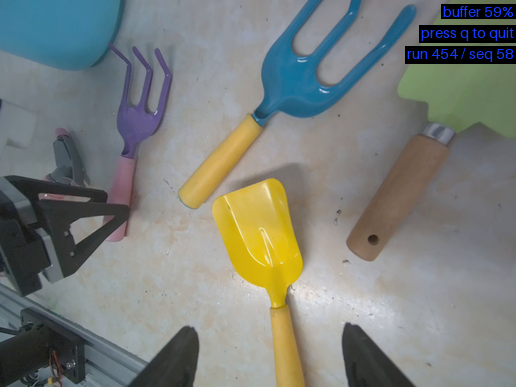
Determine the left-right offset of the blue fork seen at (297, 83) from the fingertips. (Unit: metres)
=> right 0.019 metres
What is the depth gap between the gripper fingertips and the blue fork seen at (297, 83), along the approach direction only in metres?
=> 0.127 metres
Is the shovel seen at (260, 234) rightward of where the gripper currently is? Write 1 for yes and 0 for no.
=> 0
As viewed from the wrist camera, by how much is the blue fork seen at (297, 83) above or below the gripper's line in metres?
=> up 0.091 metres
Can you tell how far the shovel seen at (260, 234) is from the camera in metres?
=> 0.187 metres
